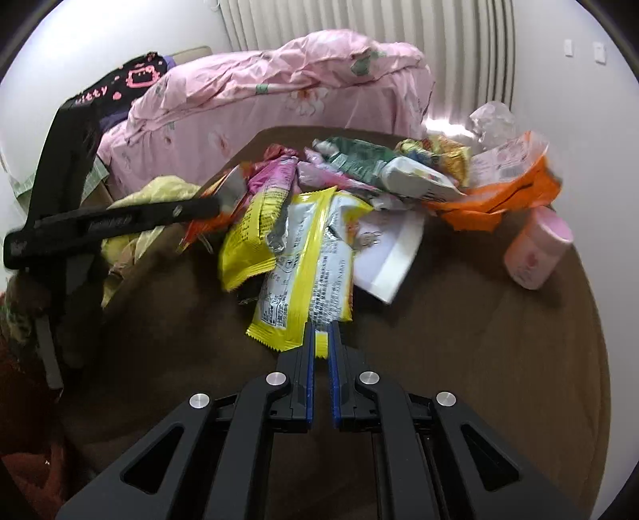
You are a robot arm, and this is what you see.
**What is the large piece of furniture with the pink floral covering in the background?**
It is a bed.

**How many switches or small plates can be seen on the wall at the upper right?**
There are two on the wall.

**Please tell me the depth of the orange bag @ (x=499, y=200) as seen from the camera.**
16.1 centimetres

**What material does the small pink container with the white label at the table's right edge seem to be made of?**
Plastic

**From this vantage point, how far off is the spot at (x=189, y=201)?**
15.3 centimetres

